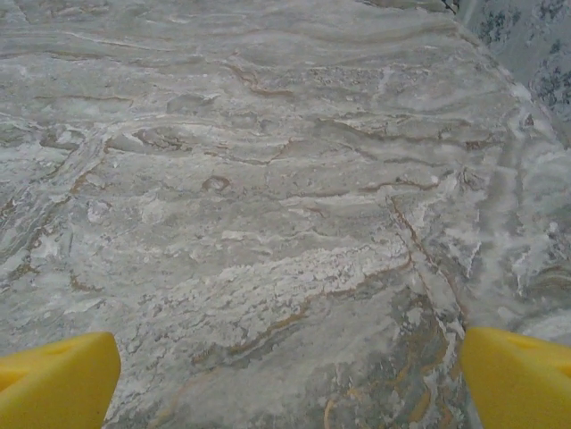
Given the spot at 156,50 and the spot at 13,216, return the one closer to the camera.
The spot at 13,216.

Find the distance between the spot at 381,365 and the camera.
13.7 centimetres.

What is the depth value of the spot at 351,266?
16.4 centimetres.

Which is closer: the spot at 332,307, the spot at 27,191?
The spot at 332,307.

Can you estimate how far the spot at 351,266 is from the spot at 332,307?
2.3 centimetres.

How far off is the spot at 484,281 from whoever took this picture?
16.0 centimetres.

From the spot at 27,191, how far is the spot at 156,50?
15.6 centimetres.

